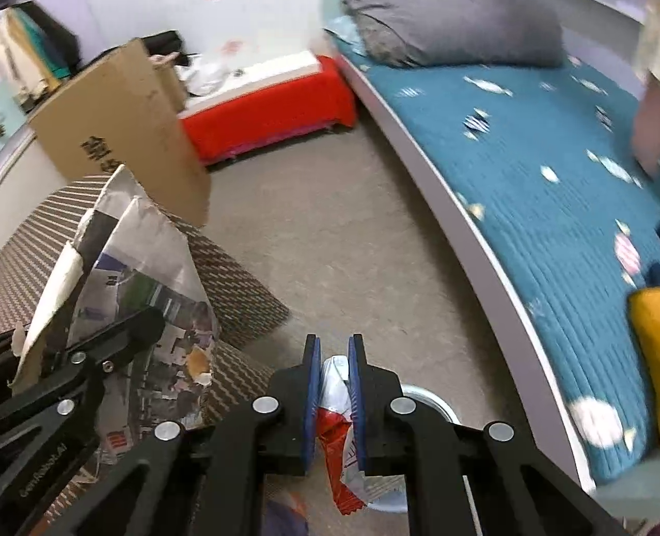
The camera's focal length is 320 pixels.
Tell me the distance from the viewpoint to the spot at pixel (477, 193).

Roughly 22.8 in

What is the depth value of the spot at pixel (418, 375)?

Roughly 32.0 in

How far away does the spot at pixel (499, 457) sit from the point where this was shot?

Roughly 2.2 in

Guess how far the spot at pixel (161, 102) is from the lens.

Roughly 40.2 in

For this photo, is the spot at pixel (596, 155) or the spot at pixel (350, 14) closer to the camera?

The spot at pixel (596, 155)

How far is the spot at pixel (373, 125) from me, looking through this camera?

Roughly 59.0 in

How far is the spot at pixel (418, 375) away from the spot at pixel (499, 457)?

Roughly 32.3 in

